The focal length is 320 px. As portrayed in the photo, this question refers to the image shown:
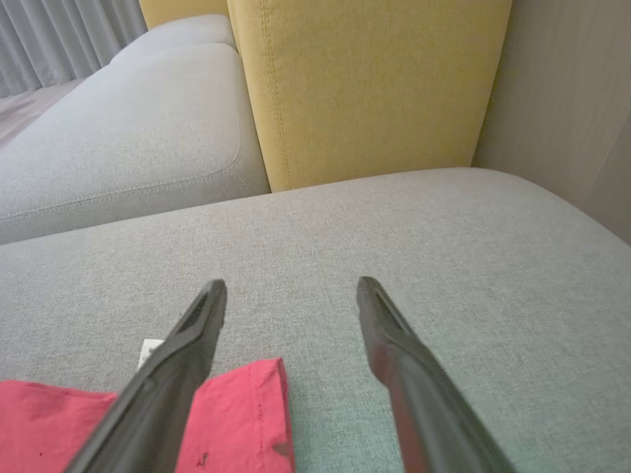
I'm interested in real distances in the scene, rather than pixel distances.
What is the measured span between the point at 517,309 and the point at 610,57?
11.04 inches

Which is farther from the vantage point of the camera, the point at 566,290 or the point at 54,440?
the point at 566,290

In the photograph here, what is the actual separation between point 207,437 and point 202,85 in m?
0.817

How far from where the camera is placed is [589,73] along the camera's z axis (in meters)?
0.343

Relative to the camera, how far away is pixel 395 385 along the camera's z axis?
77 millimetres

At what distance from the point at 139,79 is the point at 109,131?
1.270 feet

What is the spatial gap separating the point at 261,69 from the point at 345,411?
37.9 cm

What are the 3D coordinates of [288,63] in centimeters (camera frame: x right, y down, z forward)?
(-3.1, -19.2, 37.4)

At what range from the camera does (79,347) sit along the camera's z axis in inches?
7.64

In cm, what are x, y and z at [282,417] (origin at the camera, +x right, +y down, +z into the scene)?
(-1.5, 8.6, 14.5)

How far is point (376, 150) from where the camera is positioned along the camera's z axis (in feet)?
1.470

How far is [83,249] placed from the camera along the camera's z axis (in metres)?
0.293

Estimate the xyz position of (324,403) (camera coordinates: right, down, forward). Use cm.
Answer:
(0.5, 8.8, 16.4)

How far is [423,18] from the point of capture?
0.365 metres

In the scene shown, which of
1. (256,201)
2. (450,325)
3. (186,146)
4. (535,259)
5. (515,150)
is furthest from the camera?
(186,146)

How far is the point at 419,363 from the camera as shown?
7.5 cm

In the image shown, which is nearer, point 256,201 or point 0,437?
point 0,437

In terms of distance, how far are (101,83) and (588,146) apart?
1095 mm

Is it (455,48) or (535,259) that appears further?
(455,48)

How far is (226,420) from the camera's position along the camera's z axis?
152mm

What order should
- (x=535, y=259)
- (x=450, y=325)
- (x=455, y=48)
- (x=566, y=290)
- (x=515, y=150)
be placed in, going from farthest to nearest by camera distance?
(x=515, y=150), (x=455, y=48), (x=535, y=259), (x=566, y=290), (x=450, y=325)

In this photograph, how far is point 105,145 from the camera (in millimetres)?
526

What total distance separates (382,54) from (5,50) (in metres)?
4.013
